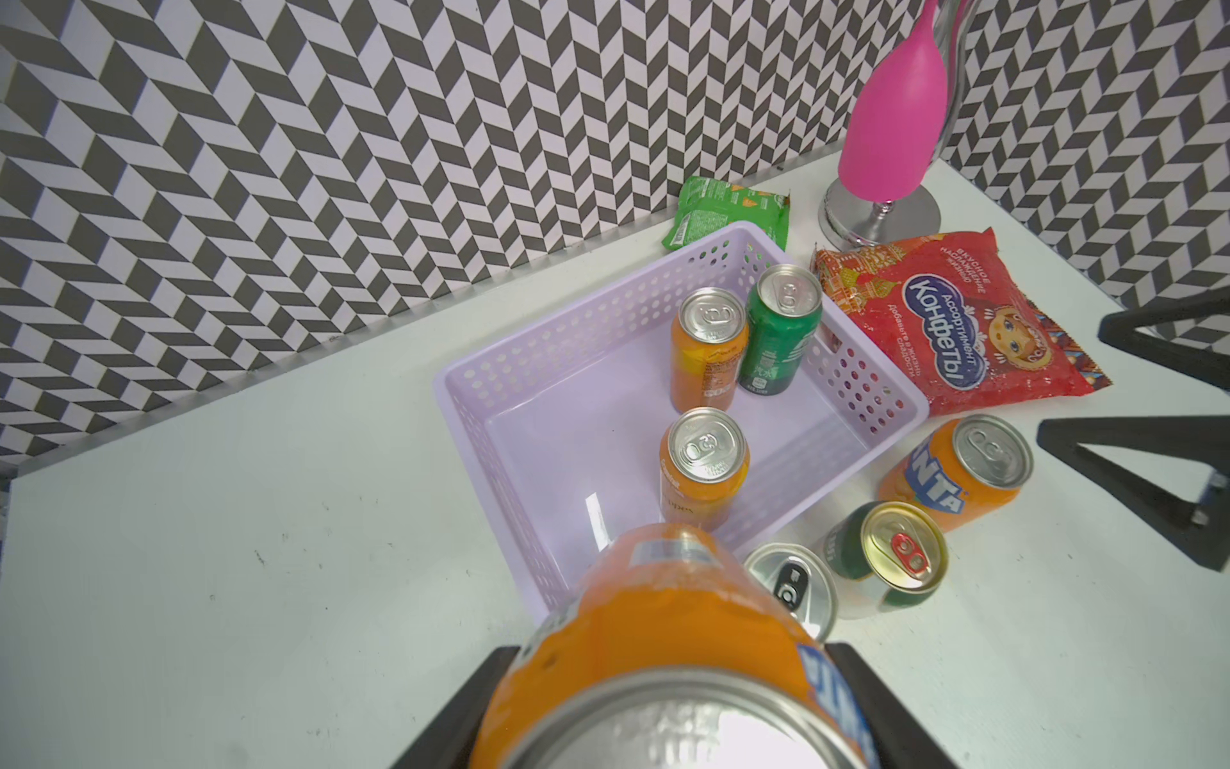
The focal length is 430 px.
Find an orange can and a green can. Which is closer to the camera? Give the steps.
Orange can: at (702, 452), depth ≈ 30.4 cm
Green can: at (783, 302), depth ≈ 36.2 cm
Compare the depths: 30.4 < 36.2
Closer: orange can
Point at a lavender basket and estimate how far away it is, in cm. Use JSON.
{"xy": [557, 409], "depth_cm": 44.3}
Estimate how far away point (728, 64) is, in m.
0.473
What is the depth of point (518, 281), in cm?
50.7
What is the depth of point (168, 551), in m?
0.378
